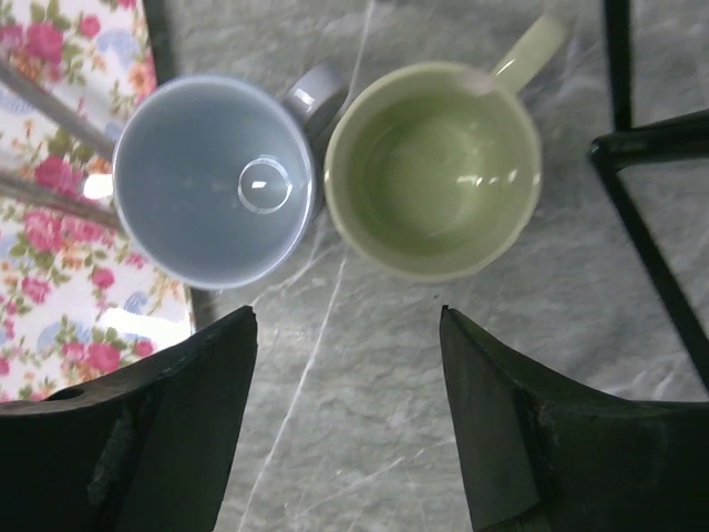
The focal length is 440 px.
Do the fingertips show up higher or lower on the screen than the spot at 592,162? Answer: lower
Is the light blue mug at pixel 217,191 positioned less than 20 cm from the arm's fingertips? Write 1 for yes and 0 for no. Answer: 1
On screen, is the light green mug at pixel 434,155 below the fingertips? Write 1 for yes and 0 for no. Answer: 0
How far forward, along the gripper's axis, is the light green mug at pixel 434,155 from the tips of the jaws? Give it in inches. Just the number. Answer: 5.3
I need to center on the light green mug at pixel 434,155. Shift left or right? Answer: right
